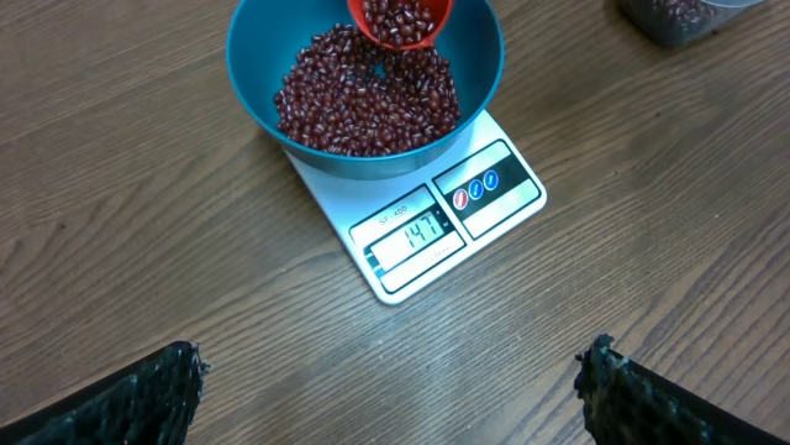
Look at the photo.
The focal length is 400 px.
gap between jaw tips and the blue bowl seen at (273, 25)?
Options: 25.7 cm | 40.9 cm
25.7 cm
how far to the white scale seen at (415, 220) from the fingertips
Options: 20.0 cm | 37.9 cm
20.0 cm
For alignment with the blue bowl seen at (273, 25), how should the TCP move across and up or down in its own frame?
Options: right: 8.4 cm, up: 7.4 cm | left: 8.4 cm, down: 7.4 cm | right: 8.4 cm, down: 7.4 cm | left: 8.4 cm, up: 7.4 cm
left: 8.4 cm, up: 7.4 cm
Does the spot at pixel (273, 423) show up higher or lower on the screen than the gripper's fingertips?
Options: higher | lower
lower
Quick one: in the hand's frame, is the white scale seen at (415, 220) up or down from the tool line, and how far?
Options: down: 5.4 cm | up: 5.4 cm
down: 5.4 cm
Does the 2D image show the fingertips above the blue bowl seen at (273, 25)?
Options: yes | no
no
